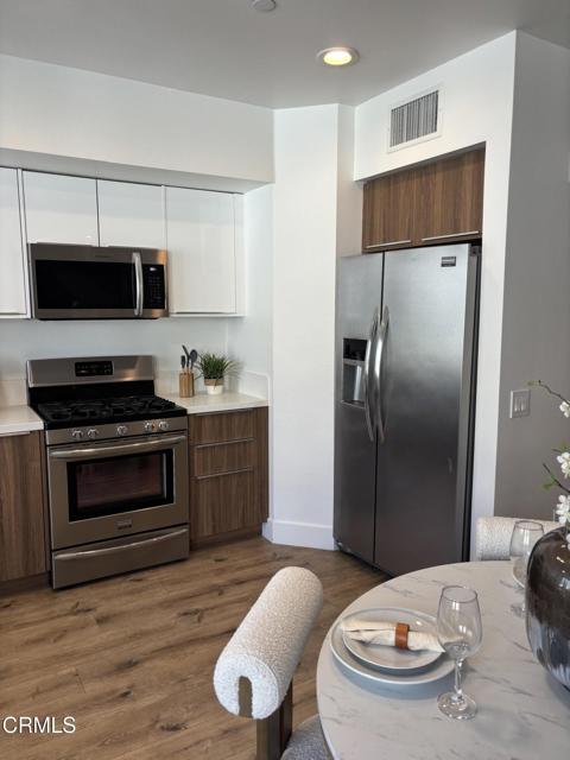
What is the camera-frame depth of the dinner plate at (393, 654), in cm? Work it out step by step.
Edge pixels: (343, 646), (443, 649)
True size across the view: about 22.0 cm
Apparent size = sqrt((443 - 343)^2 + (649 - 646)^2) = 100 px
Focal length: about 570 px
Distance from the camera = focal length * true size / apparent size = 570 * 22.0 / 100 = 125.4 cm
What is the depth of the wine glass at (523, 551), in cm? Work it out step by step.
Edge pixels: (539, 522), (516, 583)
True size across the view: about 16.2 cm
Apparent size = sqrt((539 - 516)^2 + (583 - 522)^2) = 65 px
Distance from the camera = focal length * true size / apparent size = 570 * 16.2 / 65 = 142.1 cm
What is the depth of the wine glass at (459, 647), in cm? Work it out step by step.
Edge pixels: (459, 585), (459, 720)
True size across the view: about 25.9 cm
Apparent size = 720 - 585 = 135 px
Distance from the camera = focal length * true size / apparent size = 570 * 25.9 / 135 = 109.4 cm
